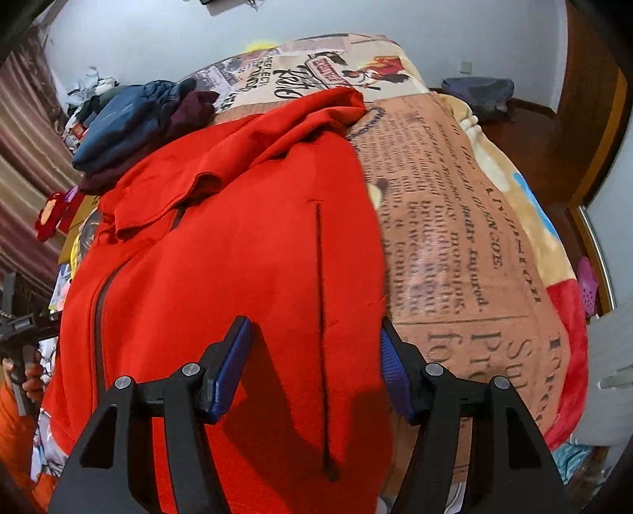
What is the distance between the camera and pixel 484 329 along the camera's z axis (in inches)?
3.90

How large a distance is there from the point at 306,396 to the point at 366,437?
0.033 metres

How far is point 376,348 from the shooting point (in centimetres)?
9.8

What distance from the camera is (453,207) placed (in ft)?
0.436

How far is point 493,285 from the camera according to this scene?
0.365ft

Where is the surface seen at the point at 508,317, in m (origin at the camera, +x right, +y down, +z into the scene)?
(0.113, 0.032, 0.101)

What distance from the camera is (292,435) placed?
0.089 meters

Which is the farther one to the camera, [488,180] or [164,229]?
[164,229]

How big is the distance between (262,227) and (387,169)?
3.77 inches

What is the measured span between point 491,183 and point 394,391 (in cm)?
20.9

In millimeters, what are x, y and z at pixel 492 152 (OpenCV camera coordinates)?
(230, -136, 217)

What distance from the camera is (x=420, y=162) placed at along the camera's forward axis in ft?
0.516

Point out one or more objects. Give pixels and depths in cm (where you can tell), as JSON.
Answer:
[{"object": "blanket", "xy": [455, 237], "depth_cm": 12.3}, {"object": "door", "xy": [586, 119]}, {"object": "dark pocket zipper", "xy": [323, 316], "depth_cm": 11.1}, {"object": "jacket", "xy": [237, 237], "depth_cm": 15.1}]

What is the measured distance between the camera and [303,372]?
10.0cm

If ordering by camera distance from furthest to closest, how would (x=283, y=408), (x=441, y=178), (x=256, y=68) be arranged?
(x=256, y=68)
(x=441, y=178)
(x=283, y=408)

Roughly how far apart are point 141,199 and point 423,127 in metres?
0.348

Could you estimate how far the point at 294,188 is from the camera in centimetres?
16.2
